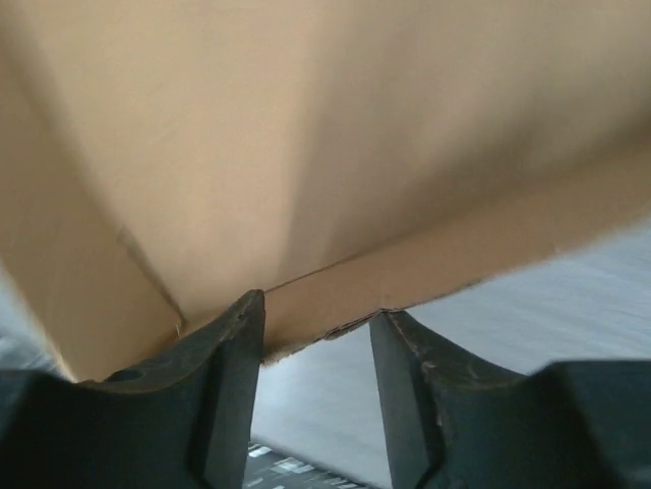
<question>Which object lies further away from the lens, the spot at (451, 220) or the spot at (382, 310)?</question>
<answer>spot at (451, 220)</answer>
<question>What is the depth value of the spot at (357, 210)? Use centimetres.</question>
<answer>18.2</answer>
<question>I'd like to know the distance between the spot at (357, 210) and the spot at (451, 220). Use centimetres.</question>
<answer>4.1</answer>
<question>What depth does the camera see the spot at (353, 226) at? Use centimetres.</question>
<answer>18.5</answer>
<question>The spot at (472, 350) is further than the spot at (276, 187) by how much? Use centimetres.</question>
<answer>3.3</answer>
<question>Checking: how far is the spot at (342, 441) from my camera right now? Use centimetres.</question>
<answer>26.9</answer>
